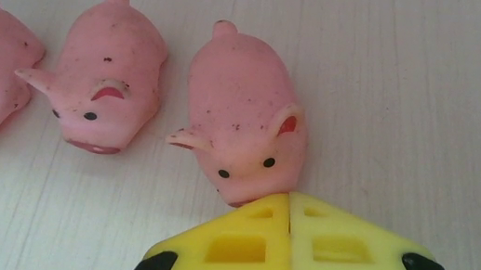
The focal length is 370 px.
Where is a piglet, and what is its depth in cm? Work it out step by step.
Position in the image: (101, 88)
Edge pixels: (58, 120), (158, 32)
Apparent span = √((158 − 58)² + (120 − 32)²) = 133 px
Real span ≈ 3.8 cm
Distance from the camera = focal length × real span ÷ apparent span = 370 × 3.8 ÷ 133 = 10.6 cm
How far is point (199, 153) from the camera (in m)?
0.088
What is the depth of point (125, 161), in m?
0.116
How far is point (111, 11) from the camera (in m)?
0.111
